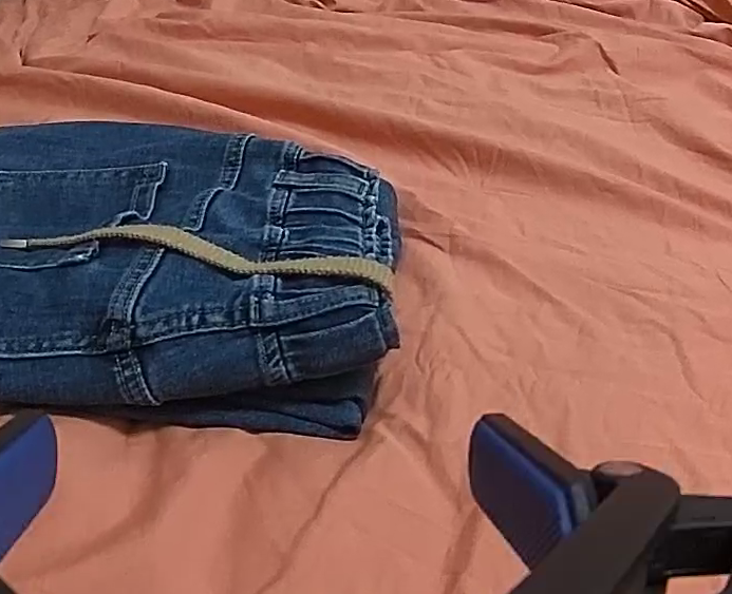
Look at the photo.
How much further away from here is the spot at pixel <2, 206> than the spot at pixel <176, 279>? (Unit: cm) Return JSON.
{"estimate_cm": 9.0}
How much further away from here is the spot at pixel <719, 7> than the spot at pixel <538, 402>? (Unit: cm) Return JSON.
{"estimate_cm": 55.4}
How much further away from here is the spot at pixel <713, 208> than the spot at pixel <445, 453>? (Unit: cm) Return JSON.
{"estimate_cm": 19.2}
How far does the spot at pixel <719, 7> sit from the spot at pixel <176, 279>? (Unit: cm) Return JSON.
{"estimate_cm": 86.7}
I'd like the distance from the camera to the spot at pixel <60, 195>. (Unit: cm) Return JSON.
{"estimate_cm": 44.5}
